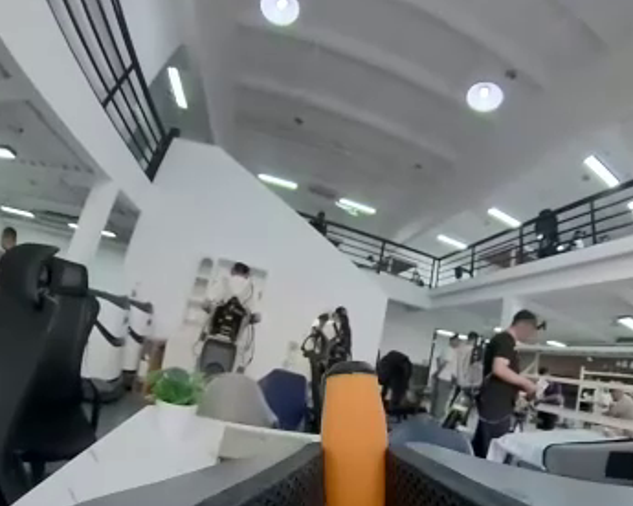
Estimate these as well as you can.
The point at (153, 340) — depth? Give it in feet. Roughly 9.7ft.
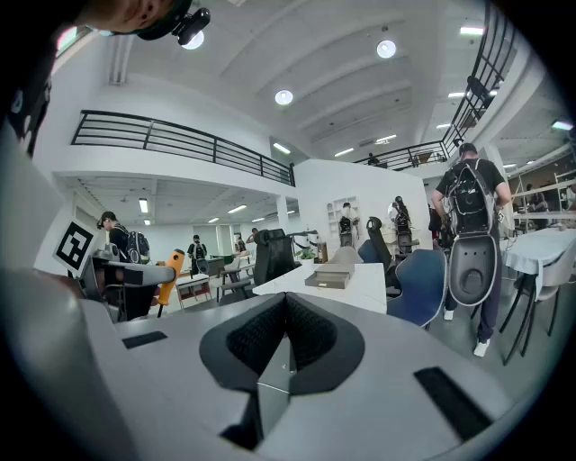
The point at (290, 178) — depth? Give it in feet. Roughly 16.5ft.
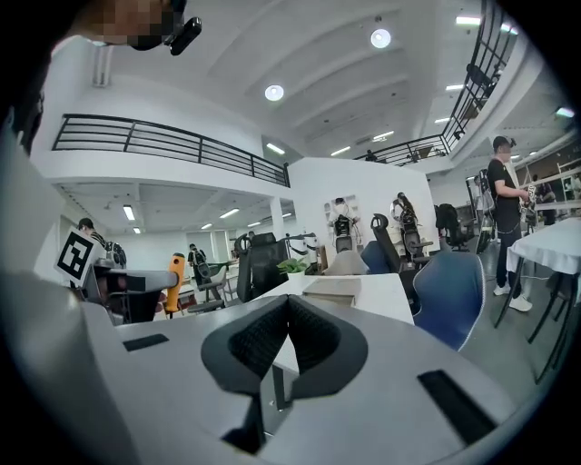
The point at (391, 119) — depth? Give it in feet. Roughly 14.1ft.
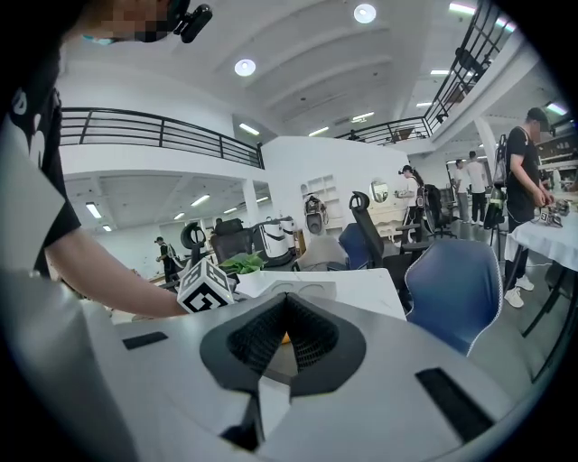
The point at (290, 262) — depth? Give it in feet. Roughly 10.0ft.
